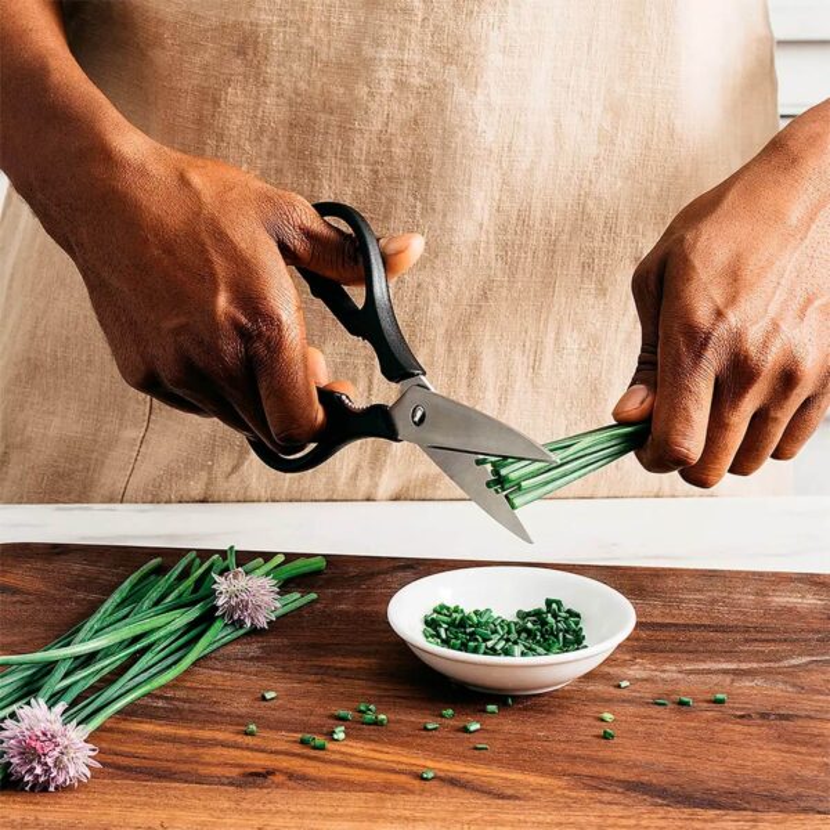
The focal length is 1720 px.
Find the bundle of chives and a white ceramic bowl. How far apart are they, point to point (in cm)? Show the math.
Bundle of chives: at (566, 464), depth ≈ 80.2 cm
White ceramic bowl: at (508, 602), depth ≈ 87.1 cm
Offset in the image plane ≈ 7.6 cm
Depth offset = 87.1 − 80.2 = 6.9 cm
Straight-line distance = √(offset in the image plane² + depth offset²) = √(7.6² + 6.9²) = 10.3 cm
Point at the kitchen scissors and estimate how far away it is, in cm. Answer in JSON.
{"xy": [415, 399], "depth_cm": 79.2}
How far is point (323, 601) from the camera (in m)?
0.888
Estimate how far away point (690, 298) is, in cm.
80.7
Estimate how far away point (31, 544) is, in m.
0.943
